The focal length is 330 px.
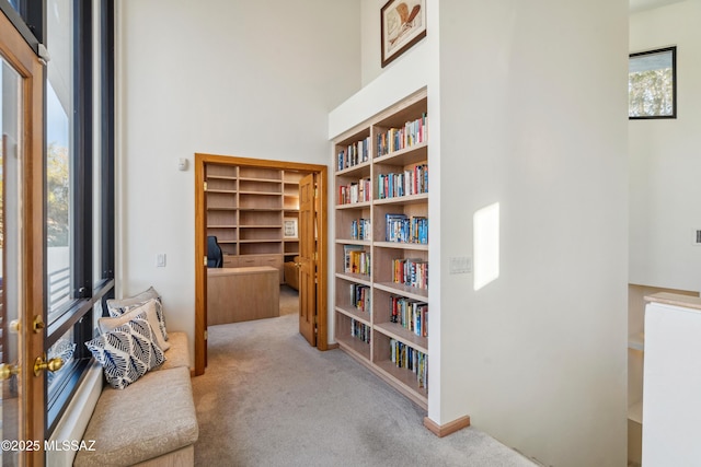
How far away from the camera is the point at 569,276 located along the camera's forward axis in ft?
9.32

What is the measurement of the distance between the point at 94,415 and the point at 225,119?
266 cm

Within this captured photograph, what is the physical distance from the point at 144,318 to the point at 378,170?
228cm

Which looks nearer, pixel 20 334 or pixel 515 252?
pixel 20 334

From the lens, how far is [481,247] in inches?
93.6

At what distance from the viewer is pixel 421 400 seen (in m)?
2.54

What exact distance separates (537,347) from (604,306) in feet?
3.22

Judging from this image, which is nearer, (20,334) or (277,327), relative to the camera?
(20,334)

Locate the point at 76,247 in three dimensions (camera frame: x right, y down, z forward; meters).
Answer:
(-1.74, 0.09, 2.10)

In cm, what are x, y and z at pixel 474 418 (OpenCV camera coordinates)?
(88, 131, 235)

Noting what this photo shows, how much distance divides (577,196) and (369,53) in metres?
2.84

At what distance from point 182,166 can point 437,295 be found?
2597 millimetres

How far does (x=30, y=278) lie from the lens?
3.65ft

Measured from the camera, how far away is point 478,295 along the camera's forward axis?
2361mm

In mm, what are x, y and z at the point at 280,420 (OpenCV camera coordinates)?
(-499, 1343, 2377)

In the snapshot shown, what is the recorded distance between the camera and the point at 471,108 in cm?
233

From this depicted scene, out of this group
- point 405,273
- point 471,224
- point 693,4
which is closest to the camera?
point 471,224

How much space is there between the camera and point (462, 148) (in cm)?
229

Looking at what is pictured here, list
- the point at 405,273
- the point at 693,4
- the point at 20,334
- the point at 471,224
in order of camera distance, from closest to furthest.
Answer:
1. the point at 20,334
2. the point at 471,224
3. the point at 405,273
4. the point at 693,4

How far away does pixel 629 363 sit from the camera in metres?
4.75

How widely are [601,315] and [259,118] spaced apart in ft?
12.7

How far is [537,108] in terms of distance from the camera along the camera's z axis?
105 inches

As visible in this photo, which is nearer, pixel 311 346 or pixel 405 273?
pixel 405 273
